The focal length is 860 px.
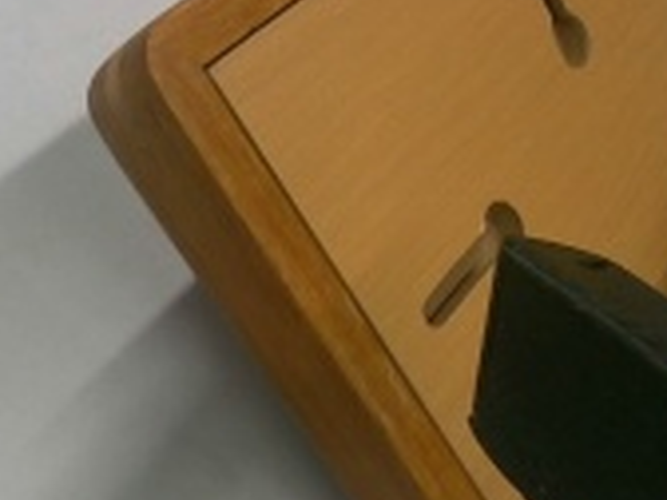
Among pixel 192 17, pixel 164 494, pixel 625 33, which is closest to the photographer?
pixel 192 17

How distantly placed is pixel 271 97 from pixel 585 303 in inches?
2.14

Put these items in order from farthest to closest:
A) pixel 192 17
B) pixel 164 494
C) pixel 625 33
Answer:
pixel 625 33, pixel 164 494, pixel 192 17

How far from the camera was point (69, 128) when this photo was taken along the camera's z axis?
0.185 meters

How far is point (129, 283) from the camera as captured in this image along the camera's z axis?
171 mm

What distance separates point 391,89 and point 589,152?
0.162ft

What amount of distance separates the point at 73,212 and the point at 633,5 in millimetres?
120

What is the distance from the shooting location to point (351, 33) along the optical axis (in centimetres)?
13.9

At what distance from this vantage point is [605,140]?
0.580 ft

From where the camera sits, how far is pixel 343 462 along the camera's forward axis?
5.44 inches

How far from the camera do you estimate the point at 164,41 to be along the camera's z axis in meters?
0.118

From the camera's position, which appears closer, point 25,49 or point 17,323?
point 17,323

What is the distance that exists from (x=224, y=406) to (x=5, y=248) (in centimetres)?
5.4

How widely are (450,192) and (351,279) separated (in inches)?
1.07

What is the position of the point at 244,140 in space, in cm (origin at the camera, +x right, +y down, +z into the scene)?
(-1.3, -1.5, 12.2)

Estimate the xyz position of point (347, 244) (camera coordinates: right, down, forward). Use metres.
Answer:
(0.001, -0.001, 0.130)

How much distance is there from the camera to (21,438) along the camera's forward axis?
0.146 metres

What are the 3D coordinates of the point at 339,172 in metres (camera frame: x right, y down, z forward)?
(0.000, -0.011, 0.132)

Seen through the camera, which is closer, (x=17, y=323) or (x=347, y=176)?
(x=347, y=176)

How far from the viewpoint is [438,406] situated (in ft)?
0.447

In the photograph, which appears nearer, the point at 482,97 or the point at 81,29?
the point at 482,97

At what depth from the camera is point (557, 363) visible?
0.321 feet

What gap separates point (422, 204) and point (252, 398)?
5.4 centimetres
